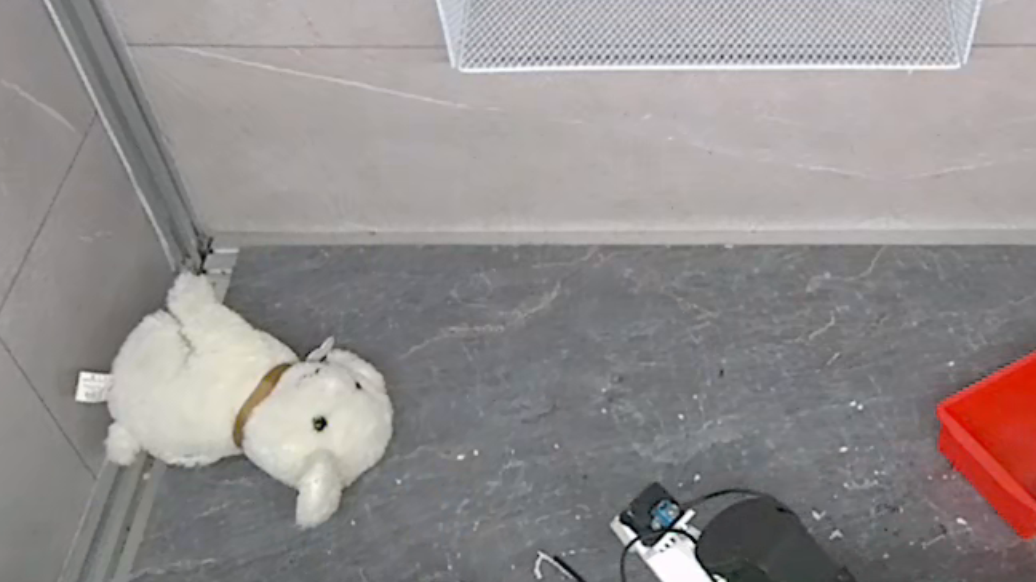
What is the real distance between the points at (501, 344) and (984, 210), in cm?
53.0
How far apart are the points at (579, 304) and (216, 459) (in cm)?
37.1
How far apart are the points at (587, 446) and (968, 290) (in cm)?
42.6
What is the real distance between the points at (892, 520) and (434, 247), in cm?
56.2
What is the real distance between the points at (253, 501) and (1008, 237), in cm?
81.1
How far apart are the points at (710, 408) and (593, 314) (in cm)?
16.4
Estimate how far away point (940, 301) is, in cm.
119.3
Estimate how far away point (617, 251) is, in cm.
123.3
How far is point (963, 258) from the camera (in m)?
1.230
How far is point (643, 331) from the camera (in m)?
1.159
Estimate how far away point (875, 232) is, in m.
1.277
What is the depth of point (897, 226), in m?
1.266
